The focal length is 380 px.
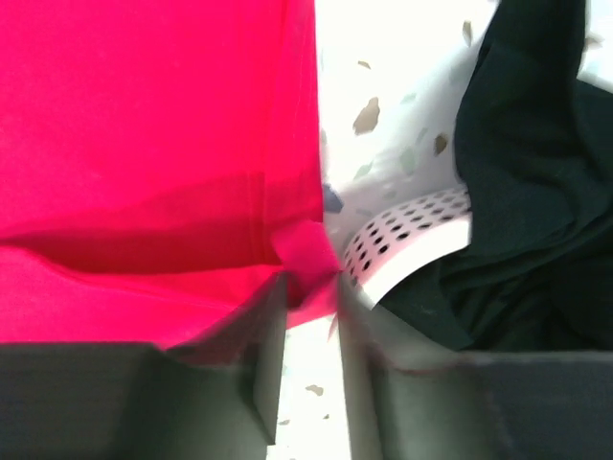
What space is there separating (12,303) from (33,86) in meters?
0.13

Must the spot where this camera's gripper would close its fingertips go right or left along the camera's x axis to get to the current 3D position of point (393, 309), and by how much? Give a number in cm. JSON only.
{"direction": "right", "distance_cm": 4.4}

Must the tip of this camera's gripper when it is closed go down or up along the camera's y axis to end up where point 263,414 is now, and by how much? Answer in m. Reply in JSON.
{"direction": "down", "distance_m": 0.023}

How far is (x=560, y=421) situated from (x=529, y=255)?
165 mm

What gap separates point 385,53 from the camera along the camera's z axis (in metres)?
0.20

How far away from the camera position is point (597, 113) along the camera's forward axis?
16.3 cm

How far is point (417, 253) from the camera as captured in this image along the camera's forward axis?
0.15 meters

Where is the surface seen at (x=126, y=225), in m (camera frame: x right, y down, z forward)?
(-0.108, -0.006, 0.216)

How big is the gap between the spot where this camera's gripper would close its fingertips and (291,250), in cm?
4.5

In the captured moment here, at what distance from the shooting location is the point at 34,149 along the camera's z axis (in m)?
0.19

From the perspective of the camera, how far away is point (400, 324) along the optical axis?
0.304ft

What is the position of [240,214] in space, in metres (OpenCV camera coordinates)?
(-0.043, -0.013, 0.222)

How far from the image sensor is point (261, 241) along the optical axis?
0.23 m

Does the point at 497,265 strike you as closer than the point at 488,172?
No

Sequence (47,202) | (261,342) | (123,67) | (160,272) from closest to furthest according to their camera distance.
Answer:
(261,342) < (123,67) < (47,202) < (160,272)

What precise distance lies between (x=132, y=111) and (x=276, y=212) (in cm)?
9.0

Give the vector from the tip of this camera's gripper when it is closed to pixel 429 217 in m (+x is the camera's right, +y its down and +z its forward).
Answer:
(0.055, -0.027, 0.026)

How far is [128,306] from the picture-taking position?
0.24m

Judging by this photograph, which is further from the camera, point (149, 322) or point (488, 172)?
point (149, 322)

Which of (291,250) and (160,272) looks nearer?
(291,250)

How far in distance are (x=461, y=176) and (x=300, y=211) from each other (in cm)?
9.5

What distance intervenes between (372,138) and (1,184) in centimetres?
20.1

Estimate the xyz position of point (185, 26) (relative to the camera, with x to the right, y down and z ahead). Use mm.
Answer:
(-61, -98, 175)

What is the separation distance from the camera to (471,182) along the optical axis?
0.508 ft

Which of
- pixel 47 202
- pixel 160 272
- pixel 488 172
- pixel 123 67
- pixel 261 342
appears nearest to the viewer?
pixel 261 342

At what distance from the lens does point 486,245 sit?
15.5 centimetres
